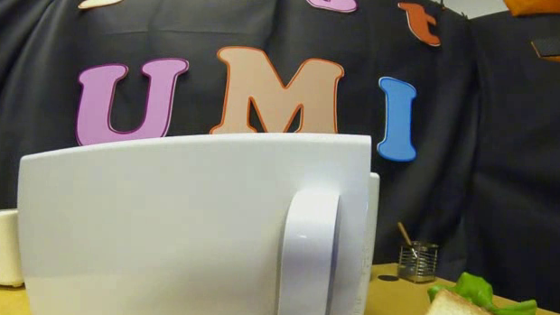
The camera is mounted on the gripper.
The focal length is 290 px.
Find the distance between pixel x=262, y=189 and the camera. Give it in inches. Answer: Approx. 5.0 inches.
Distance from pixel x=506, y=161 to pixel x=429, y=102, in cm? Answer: Approx. 34.5 centimeters.
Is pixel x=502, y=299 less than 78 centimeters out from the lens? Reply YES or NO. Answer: YES.
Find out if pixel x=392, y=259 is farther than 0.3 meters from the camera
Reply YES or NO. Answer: YES.
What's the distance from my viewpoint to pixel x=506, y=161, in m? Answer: Approx. 0.762 meters.
